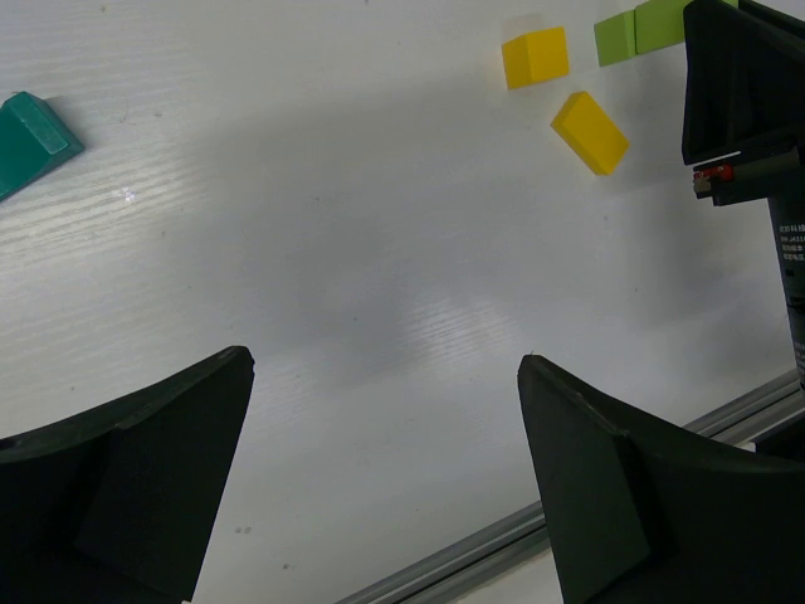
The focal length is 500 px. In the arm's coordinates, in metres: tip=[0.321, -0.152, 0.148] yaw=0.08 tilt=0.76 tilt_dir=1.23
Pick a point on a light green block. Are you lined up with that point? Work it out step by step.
Light green block: pixel (658, 18)
Going straight down, the gripper lands at: (304, 291)
Offset right in the image ≈ 0.191 m
Offset up in the image ≈ 0.148 m
Image right, in the arm's axes = (cos(yaw), sin(yaw)) = (cos(0.08), sin(0.08)) = (0.997, 0.080)
Image up, in the arm's axes = (-sin(yaw), cos(yaw)) = (-0.080, 0.997)
Move = offset right · image right + offset up · image up = 0.191 · (0.997, 0.080) + 0.148 · (-0.080, 0.997) = (0.179, 0.163) m
New position = tip + move = (0.321, -0.152) + (0.179, 0.163) = (0.500, 0.011) m
Length of the move = √(0.179² + 0.163²) = 0.242 m
Lined up (within 0.02 m)? 0.242 ≥ 0.02, so no
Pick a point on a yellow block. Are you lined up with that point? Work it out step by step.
Yellow block: pixel (582, 122)
Going straight down, the gripper lands at: (304, 291)
Offset right in the image ≈ 0.171 m
Offset up in the image ≈ 0.097 m
Image right, in the arm's axes = (cos(yaw), sin(yaw)) = (cos(0.08), sin(0.08)) = (0.997, 0.080)
Image up, in the arm's axes = (-sin(yaw), cos(yaw)) = (-0.080, 0.997)
Move = offset right · image right + offset up · image up = 0.171 · (0.997, 0.080) + 0.097 · (-0.080, 0.997) = (0.163, 0.110) m
New position = tip + move = (0.321, -0.152) + (0.163, 0.110) = (0.484, -0.042) m
Length of the move = √(0.163² + 0.110²) = 0.197 m
Lined up (within 0.02 m)? 0.197 ≥ 0.02, so no
